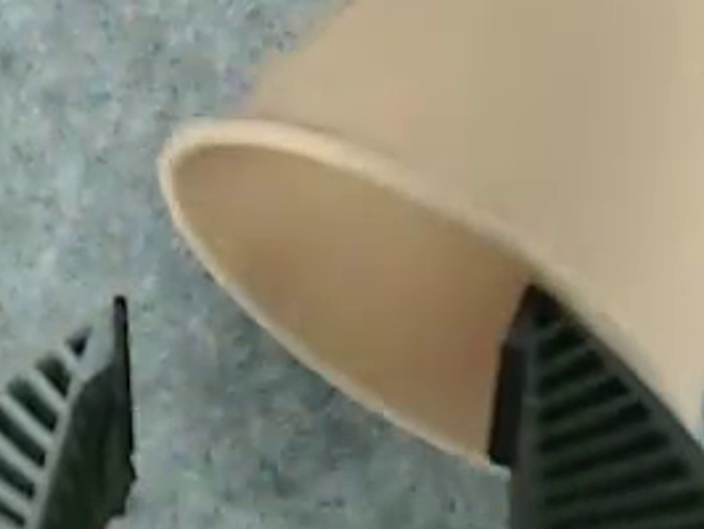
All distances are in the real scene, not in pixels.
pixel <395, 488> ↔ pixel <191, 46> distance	8.4cm.
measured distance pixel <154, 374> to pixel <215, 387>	1.1cm.
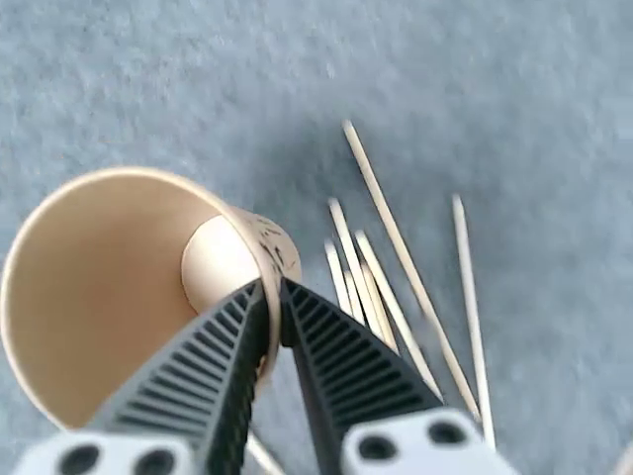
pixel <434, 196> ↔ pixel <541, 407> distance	13.6cm.
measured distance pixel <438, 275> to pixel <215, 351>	18.1cm.
